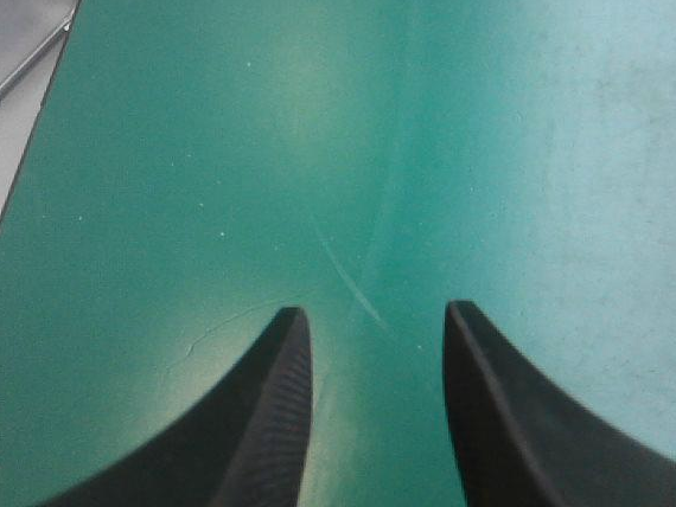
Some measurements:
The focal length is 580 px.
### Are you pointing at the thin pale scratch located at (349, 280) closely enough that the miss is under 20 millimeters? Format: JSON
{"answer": false}

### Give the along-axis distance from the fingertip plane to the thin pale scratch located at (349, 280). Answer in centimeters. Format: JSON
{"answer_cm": 12.7}

